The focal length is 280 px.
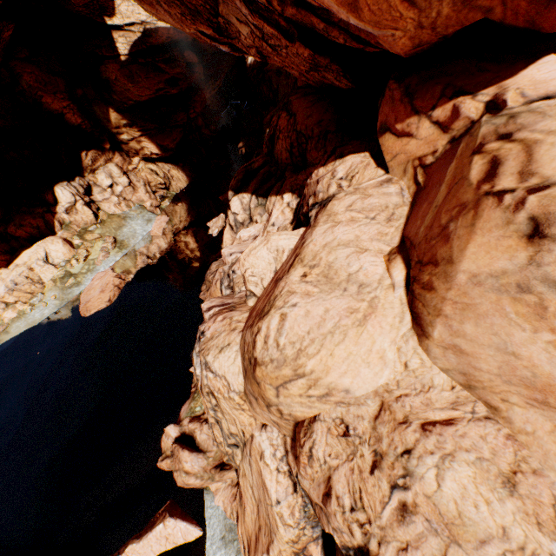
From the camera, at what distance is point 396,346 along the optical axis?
598 centimetres

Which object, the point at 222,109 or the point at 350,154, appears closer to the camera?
the point at 350,154

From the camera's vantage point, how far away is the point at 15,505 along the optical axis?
13.8 m

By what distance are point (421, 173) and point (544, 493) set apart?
685cm

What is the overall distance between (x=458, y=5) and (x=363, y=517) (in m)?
9.93

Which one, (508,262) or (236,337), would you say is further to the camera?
(236,337)

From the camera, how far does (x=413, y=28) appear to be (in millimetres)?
6406

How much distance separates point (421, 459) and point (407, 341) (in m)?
2.16

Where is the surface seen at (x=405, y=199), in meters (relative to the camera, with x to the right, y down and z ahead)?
(3.52, -2.18, 7.69)

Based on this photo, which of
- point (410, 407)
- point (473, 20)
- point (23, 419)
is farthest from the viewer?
point (23, 419)

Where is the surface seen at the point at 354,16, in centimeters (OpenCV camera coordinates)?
(166, -570, 607)

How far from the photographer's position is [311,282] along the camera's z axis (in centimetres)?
694

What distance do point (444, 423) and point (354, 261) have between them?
379 cm

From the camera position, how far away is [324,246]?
7500 millimetres

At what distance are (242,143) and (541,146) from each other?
42187 millimetres

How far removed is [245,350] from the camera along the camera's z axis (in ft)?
25.0

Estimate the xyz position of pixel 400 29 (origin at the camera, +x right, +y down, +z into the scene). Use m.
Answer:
(2.82, -5.75, 6.43)

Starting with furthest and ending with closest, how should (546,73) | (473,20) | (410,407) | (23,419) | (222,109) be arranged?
1. (222,109)
2. (23,419)
3. (473,20)
4. (546,73)
5. (410,407)

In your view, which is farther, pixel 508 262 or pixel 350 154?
pixel 350 154

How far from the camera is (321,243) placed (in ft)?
24.9

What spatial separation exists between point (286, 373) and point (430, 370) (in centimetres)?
289

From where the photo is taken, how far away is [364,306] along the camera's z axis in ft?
20.7

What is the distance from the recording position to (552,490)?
4059 mm
